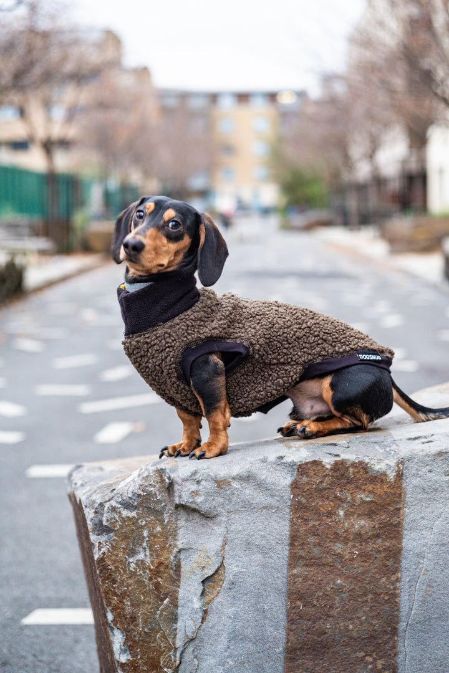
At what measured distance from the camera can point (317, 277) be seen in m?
17.1

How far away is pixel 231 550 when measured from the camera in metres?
2.48

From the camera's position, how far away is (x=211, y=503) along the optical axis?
2.45 metres

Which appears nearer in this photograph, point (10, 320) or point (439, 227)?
point (10, 320)

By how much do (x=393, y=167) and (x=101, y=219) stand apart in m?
19.3

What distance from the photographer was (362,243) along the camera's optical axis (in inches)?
1178

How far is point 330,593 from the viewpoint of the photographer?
2480 millimetres

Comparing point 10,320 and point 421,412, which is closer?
point 421,412

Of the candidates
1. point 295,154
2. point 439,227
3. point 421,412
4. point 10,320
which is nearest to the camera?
point 421,412

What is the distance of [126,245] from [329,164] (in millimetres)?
41846

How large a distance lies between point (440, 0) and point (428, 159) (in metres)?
24.6

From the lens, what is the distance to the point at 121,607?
2.52 metres

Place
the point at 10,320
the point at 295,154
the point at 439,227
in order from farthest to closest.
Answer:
the point at 295,154 > the point at 439,227 > the point at 10,320

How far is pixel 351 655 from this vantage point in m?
2.53

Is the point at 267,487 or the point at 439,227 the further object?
the point at 439,227

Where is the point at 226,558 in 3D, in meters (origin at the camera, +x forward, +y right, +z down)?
(2.48, 0.01, 0.76)

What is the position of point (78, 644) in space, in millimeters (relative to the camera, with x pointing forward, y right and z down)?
(3363, -678, 1429)

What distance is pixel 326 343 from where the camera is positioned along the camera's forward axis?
280 centimetres

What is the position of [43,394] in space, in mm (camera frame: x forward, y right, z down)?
(7406, -1842, 589)

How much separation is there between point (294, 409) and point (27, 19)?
14.9 metres

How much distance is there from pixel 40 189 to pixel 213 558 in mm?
26034

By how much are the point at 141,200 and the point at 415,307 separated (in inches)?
392

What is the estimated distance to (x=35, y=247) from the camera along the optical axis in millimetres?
20188
